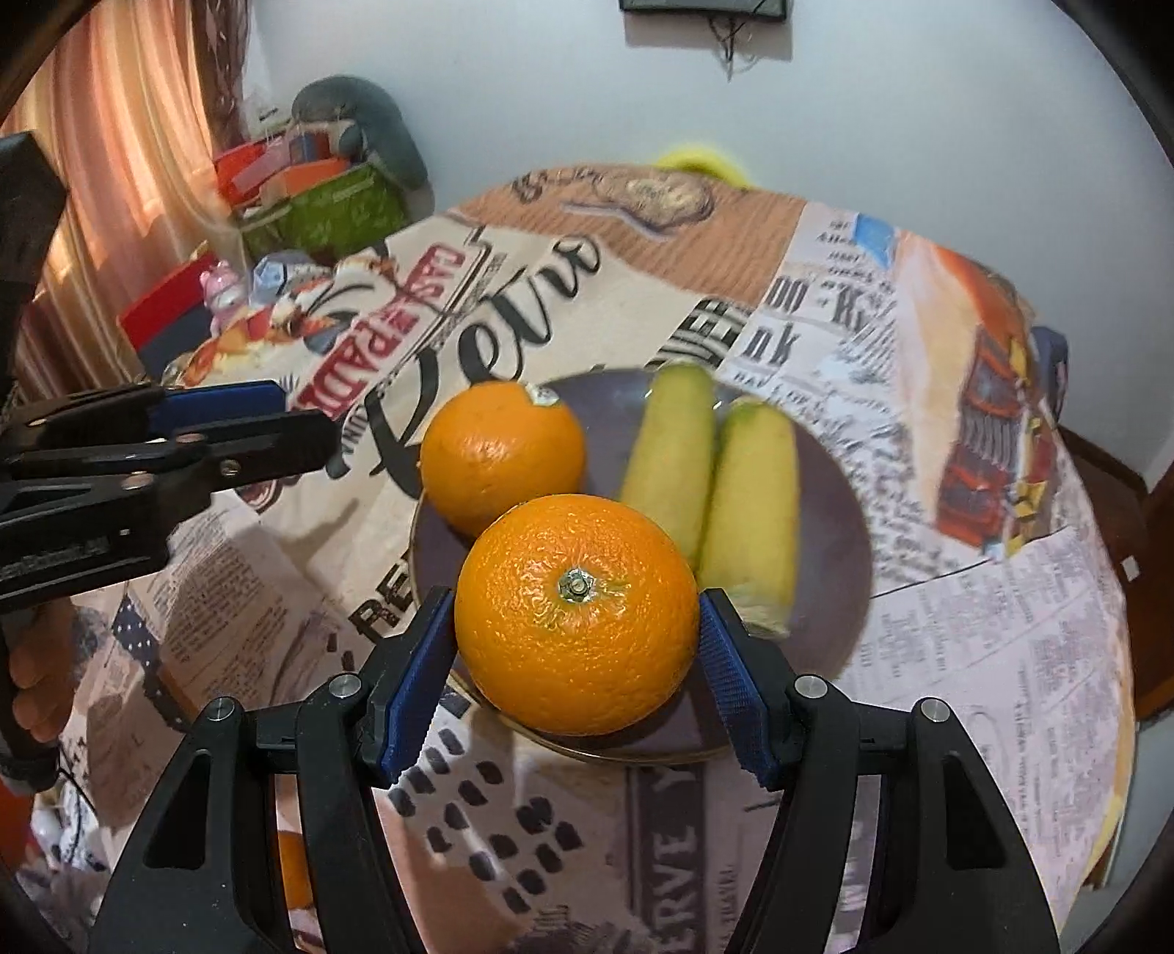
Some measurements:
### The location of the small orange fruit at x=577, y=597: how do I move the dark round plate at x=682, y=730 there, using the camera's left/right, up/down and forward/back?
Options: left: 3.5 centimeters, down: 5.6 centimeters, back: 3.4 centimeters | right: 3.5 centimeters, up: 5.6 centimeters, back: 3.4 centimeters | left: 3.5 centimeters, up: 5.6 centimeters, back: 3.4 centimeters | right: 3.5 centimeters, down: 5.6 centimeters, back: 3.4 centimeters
left: 3.5 centimeters, up: 5.6 centimeters, back: 3.4 centimeters

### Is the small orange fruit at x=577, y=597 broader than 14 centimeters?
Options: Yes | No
No

